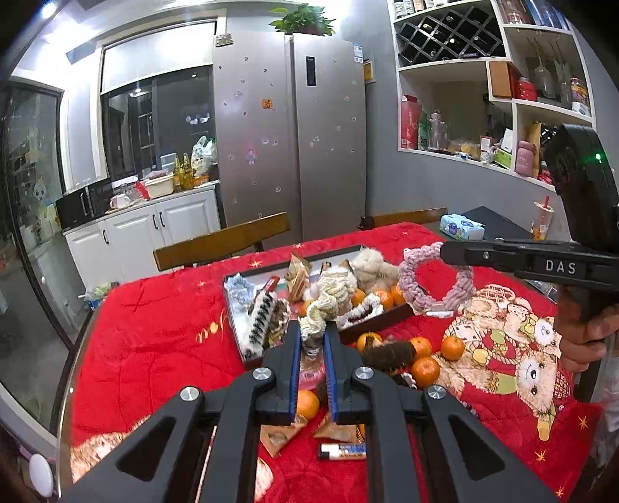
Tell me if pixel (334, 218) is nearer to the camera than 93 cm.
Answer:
No
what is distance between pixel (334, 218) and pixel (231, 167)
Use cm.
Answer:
73.8 cm
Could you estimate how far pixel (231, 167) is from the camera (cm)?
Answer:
119.1 cm
